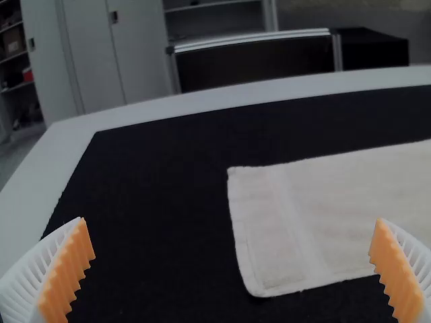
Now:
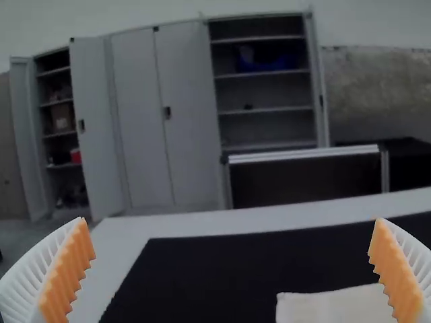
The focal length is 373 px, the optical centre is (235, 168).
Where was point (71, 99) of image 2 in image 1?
[20, 22]
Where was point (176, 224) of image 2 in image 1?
[123, 114]
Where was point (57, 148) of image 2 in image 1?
[10, 71]
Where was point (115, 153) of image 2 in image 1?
[65, 63]
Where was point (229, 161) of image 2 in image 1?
[175, 51]
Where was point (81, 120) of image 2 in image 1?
[31, 39]
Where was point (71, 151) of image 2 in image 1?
[23, 71]
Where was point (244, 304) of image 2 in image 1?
[193, 182]
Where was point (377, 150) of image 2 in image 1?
[328, 33]
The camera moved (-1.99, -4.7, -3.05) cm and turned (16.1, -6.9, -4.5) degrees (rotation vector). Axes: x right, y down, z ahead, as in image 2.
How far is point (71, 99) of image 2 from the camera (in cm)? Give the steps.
Same point in image 1: (20, 22)
Lens distortion: too large to triangulate
Depth by eye: about 354.1 cm
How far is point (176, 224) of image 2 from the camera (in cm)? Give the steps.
Same point in image 1: (123, 114)
Lens distortion: too large to triangulate
Depth by eye: about 104.4 cm
